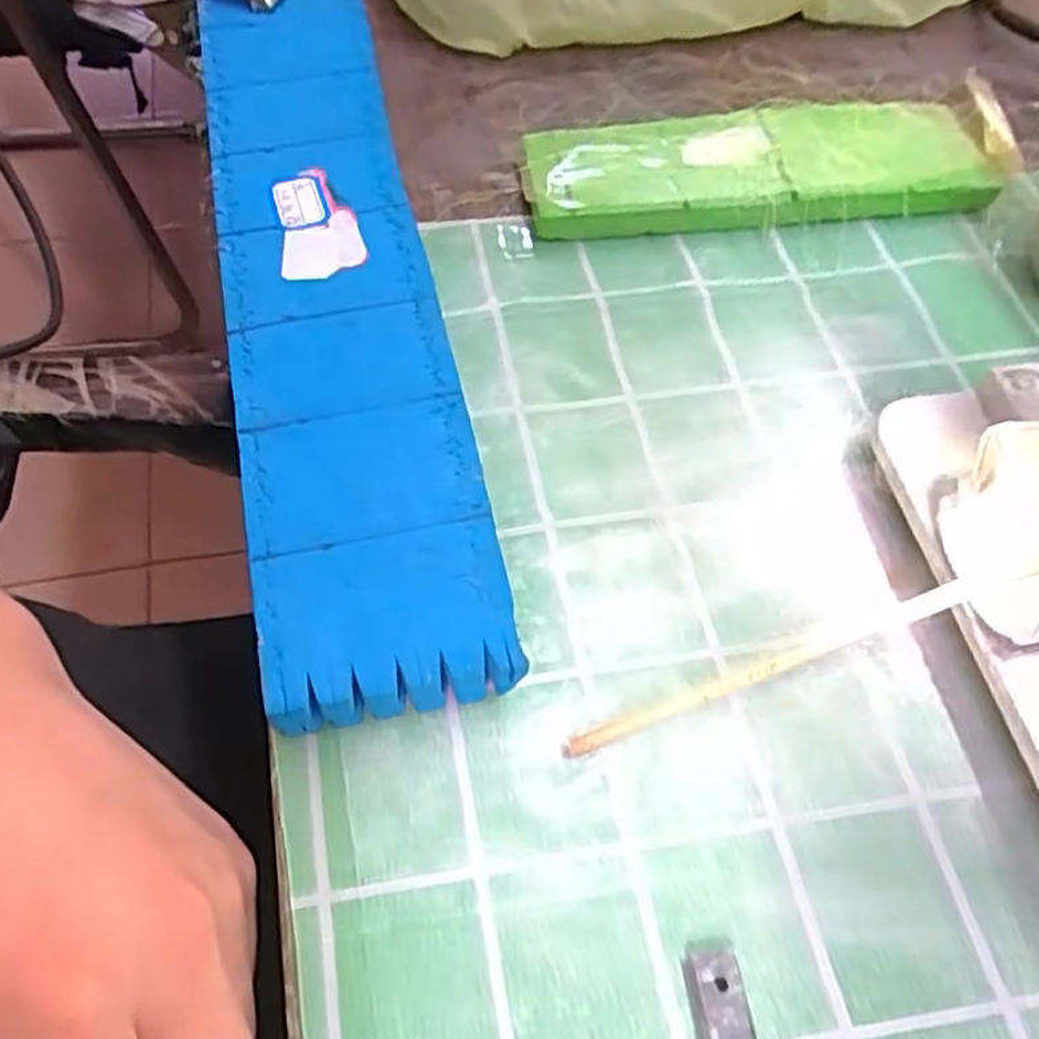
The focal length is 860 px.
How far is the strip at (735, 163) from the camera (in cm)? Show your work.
Edge pixels: (523, 195), (1000, 159)
Real span ~ 18.4 cm
Span in the image = sqrt((1000 - 523)**2 + (195 - 159)**2) = 478 px
Depth = focal length * real span / span in the image = 860 * 18.4 / 478 = 33.1 cm
